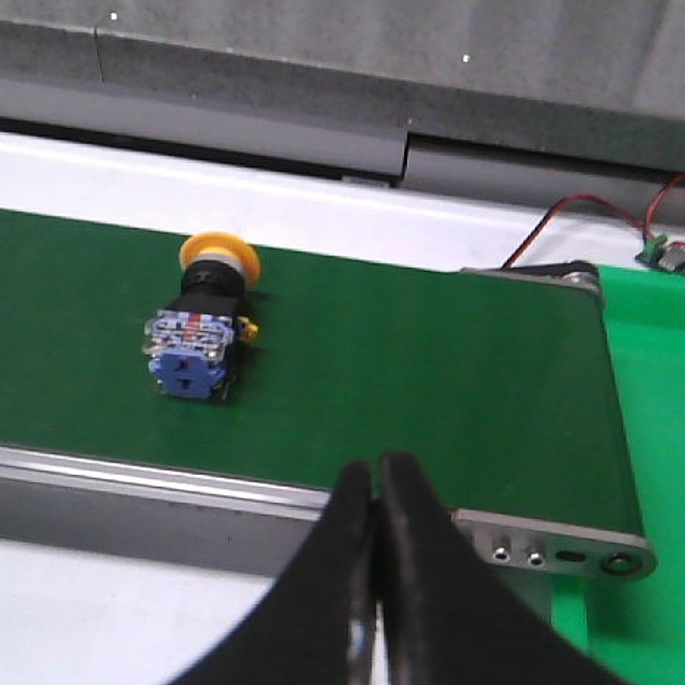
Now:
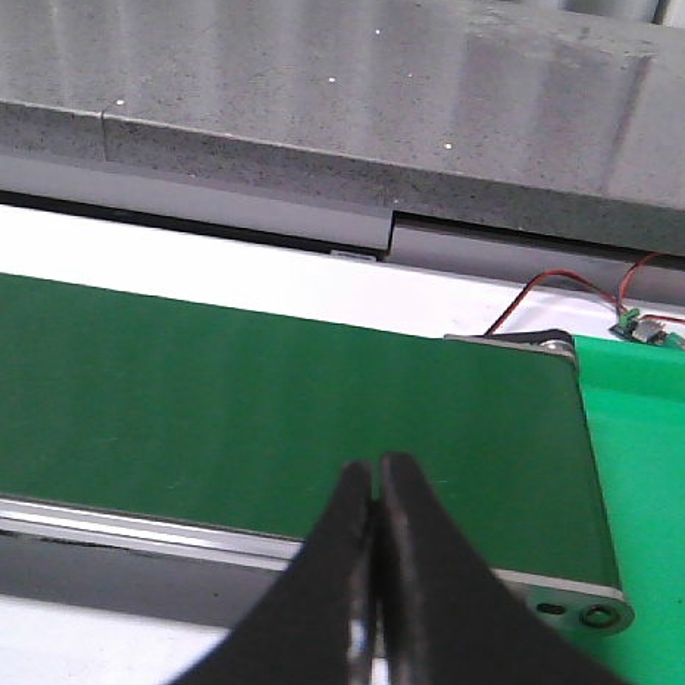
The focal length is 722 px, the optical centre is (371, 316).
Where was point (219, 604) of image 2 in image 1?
[234, 550]
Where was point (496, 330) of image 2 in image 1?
[515, 261]
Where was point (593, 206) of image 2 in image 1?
[622, 124]
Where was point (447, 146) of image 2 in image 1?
[465, 58]
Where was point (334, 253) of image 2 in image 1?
[346, 180]
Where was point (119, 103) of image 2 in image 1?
[113, 17]
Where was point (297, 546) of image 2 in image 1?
[312, 497]
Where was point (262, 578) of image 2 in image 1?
[280, 525]
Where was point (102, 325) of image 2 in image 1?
[104, 265]
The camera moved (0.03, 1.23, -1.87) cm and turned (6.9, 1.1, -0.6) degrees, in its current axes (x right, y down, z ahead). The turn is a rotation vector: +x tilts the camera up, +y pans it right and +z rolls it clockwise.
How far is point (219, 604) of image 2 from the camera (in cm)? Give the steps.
In image 1: (234, 550)
Lens distortion: small
Without the rotation = (234, 550) rotated by (-6.9, -1.1, 0.6) degrees = (210, 650)
Shift in y = 650 − 604 = 46 px
Pixels from centre = 650 − 316 = 334 px
Depth = (focal length × move down − pixels from centre × move ahead) ÷ shift = (722 × 1.23 − 334 × (-1.87)) ÷ 46 = (888.06 − (-624.58)) ÷ 46 = 1512.64 ÷ 46 = 32.9 cm
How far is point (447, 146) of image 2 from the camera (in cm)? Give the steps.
In image 1: (465, 58)
Lens distortion: small
Without the rotation = (465, 58) rotated by (-6.9, -1.1, 0.6) degrees = (450, 154)
Shift in y = 154 − 146 = 8 px, too small to triangulate
Estimated depth ≈ 57.9 cm
